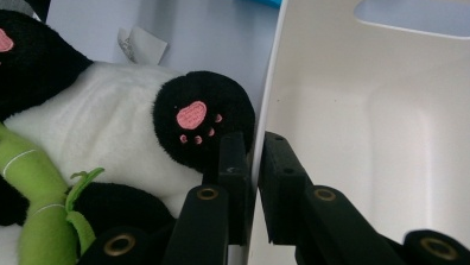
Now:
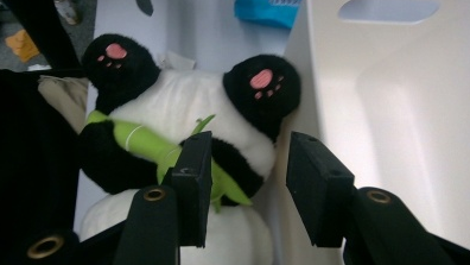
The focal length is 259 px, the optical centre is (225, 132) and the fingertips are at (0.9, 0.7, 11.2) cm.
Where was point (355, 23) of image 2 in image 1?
[379, 26]
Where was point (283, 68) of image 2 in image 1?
[225, 103]
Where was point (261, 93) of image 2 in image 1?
[187, 137]
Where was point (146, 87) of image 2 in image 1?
[58, 90]
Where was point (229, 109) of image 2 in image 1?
[154, 143]
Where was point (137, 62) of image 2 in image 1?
[29, 59]
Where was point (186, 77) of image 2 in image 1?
[112, 84]
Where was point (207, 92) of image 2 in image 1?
[132, 110]
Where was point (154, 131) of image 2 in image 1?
[48, 160]
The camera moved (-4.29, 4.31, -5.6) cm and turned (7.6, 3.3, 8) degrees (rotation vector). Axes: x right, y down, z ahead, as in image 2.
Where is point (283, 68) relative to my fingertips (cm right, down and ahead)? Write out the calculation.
In image 1: (225, 103)
Lens distortion: small
With the camera's turn undone = (225, 103) rotated by (-7.6, -3.3, -8) degrees = (209, 139)
Shift in x = 209 - 283 = -74 px
Pixels from centre = 209 - 225 = -16 px
Depth = (focal length * move right - pixels from centre * move ahead) / shift = (259 * (-4.29) - (-16) * (-5.6)) / (-74) = (-1111.11 - 89.6) / (-74) = -1200.71 / (-74) = 16.2 cm
Right of the camera = (x - centre x) * depth / focal length = (283 - 225) * 16.2 / 259 = 3.6 cm
Down from the camera = (y - centre y) * depth / focal length = (68 - 132) * 16.2 / 259 = -4.0 cm
From the fingertips = (right, down, depth) - fingertips = (3.6, -4.0, 16.2) - (0.9, 0.7, 11.2) = (2.7, -4.7, 5.0) cm
Between the fingers? no
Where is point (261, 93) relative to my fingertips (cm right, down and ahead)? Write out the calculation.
In image 1: (187, 137)
Lens distortion: small
With the camera's turn undone = (187, 137) rotated by (-7.6, -3.3, -8) degrees = (175, 178)
Shift in x = 175 - 261 = -86 px
Pixels from centre = 175 - 225 = -50 px
Depth = (focal length * move right - pixels from centre * move ahead) / shift = (259 * (-4.29) - (-50) * (-5.6)) / (-86) = (-1111.11 - 280) / (-86) = -1391.11 / (-86) = 16.2 cm
Right of the camera = (x - centre x) * depth / focal length = (261 - 225) * 16.2 / 259 = 2.3 cm
Down from the camera = (y - centre y) * depth / focal length = (93 - 132) * 16.2 / 259 = -2.4 cm
From the fingertips = (right, down, depth) - fingertips = (2.3, -2.4, 16.2) - (0.9, 0.7, 11.2) = (1.4, -3.1, 5.0) cm
Between the fingers? no
